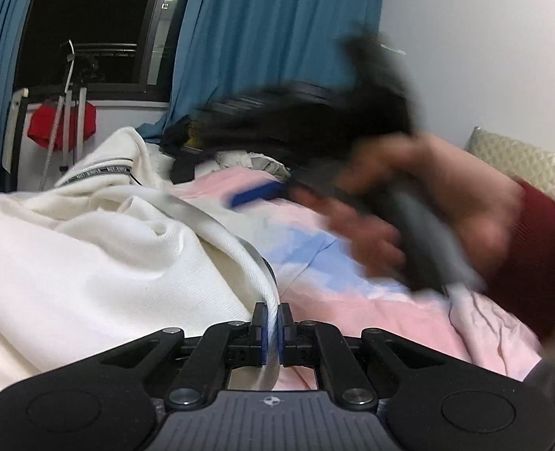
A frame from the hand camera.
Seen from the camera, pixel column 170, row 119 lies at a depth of 1.39 meters.
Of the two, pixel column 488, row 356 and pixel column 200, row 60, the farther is pixel column 200, row 60.
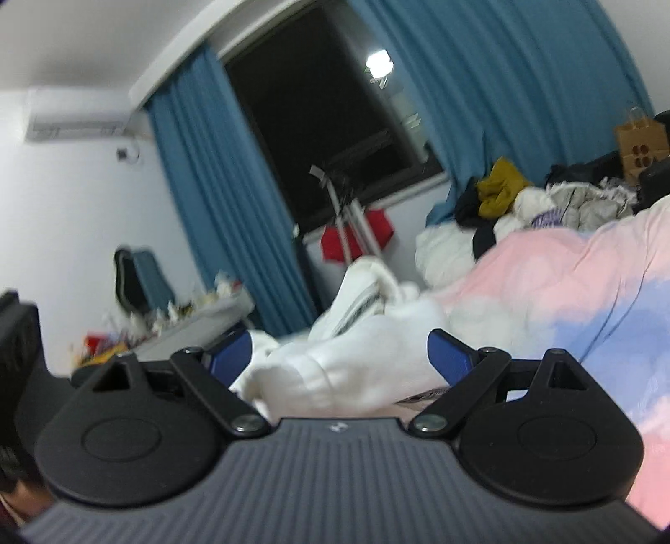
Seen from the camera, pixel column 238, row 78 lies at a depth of 1.83 meters.
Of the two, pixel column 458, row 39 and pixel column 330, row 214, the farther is pixel column 330, row 214.
